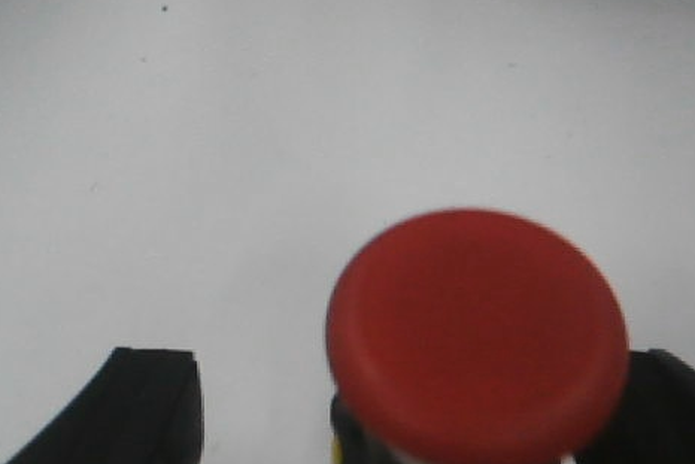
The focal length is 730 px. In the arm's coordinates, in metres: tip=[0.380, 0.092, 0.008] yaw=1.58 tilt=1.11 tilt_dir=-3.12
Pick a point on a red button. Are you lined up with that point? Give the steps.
Red button: at (477, 339)
Going straight down, the gripper lands at: (393, 388)
Gap right in the image ≈ 0.009 m
Gap up in the image ≈ -0.015 m, ignoring height (the point only appears above the landing spot because of the viewpoint)
Image right, in the arm's axes = (cos(yaw), sin(yaw)) = (cos(1.58), sin(1.58)) = (-0.009, 1.000)
Image up, in the arm's axes = (-sin(yaw), cos(yaw)) = (-1.000, -0.009)
Move = gap right × image right + gap up × image up = 0.009 × (-0.009, 1.000) + (-0.015) × (-1.000, -0.009) = (0.015, 0.009) m
New position = tip + move = (0.380, 0.092) + (0.015, 0.009) = (0.395, 0.101) m
Distance to move = √(0.015² + 0.009²) = 0.017 m
Lined up (within 0.02 m)? 0.017 < 0.02, so yes
